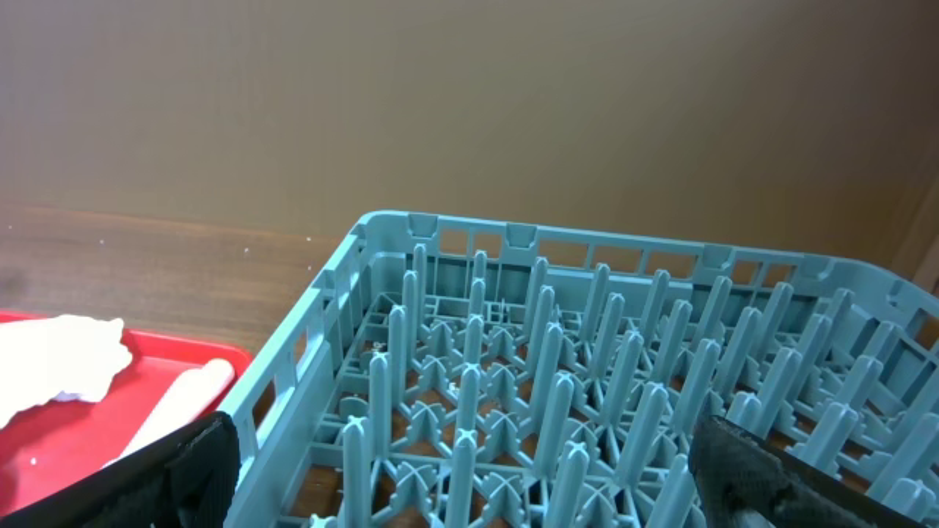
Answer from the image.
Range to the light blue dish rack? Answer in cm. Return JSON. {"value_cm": 38.3}
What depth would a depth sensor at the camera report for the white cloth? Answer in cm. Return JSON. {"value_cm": 35.4}
